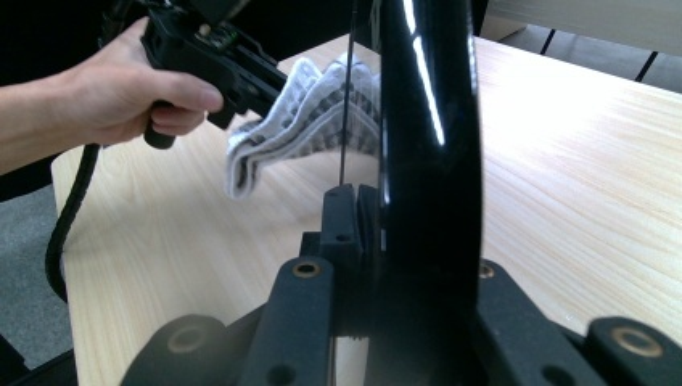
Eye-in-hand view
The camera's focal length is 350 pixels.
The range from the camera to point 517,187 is 30.9 cm.
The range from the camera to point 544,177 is 31.3 cm.
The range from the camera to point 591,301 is 23.0 cm.
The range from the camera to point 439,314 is 6.1 cm.
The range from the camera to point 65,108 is 23.4 cm.
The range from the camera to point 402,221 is 5.9 cm.
